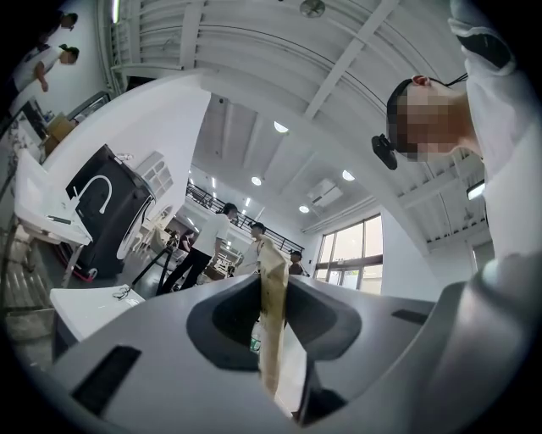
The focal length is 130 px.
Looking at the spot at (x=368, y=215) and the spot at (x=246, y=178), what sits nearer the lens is the spot at (x=368, y=215).
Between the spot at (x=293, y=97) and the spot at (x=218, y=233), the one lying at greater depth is the spot at (x=218, y=233).
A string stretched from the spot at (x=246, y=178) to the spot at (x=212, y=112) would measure 12 feet.
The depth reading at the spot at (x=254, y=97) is 4 feet.
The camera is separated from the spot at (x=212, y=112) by 14 feet.
